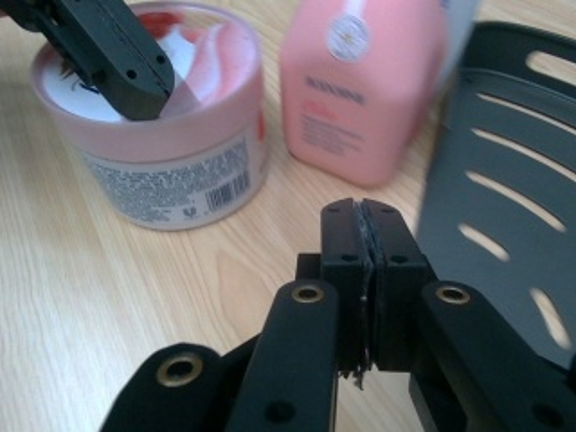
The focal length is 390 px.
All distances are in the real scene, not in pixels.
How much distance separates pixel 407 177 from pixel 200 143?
0.393 feet

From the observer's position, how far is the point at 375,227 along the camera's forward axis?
9.2 cm

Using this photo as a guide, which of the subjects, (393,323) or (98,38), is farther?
(98,38)

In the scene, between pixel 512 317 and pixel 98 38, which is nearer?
pixel 98 38

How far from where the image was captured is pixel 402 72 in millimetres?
157

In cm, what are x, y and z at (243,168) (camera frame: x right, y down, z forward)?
(-2.1, -2.3, 19.3)

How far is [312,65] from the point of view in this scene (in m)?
0.169

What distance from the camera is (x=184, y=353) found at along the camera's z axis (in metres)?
0.063

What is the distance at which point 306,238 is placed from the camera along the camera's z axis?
19.8 cm

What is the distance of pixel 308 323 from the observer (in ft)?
0.213

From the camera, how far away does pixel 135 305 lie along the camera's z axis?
179mm

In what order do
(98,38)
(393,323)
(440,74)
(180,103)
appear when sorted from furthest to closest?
(440,74)
(180,103)
(98,38)
(393,323)

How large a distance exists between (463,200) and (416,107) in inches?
2.65

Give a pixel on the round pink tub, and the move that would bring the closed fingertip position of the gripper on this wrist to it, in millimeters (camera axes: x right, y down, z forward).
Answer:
(153, 153), offset (-70, -31, 47)

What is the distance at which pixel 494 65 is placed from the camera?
0.271 meters

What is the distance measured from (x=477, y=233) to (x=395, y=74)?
0.094 m

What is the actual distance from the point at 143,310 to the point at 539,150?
24.0cm

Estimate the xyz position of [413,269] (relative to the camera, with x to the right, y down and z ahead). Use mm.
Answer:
(25, 11, 76)
